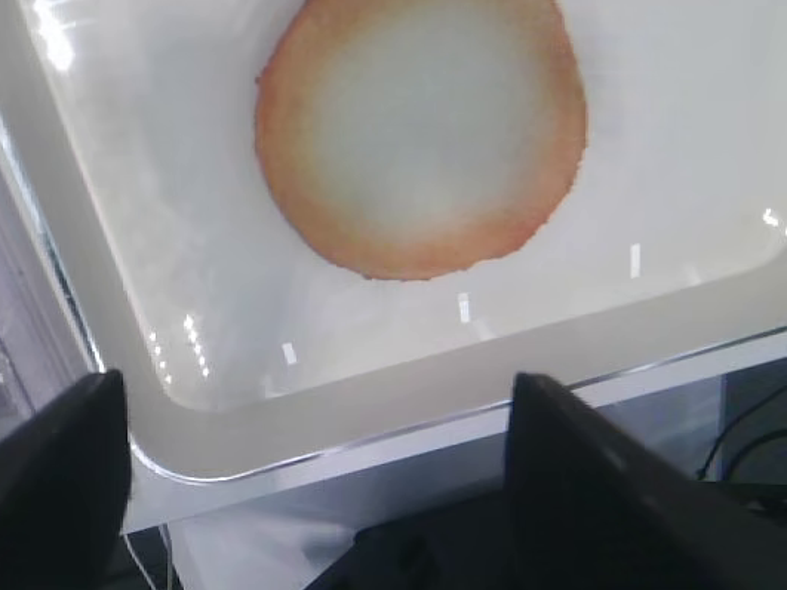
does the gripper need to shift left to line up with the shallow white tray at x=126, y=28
yes
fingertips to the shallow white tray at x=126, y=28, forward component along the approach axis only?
0.102 metres
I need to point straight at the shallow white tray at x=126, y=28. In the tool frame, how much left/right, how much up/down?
0.051 metres to the left, then 0.050 metres up
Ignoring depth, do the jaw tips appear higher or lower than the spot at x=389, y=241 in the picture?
lower
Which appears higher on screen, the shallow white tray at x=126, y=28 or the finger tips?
the shallow white tray at x=126, y=28
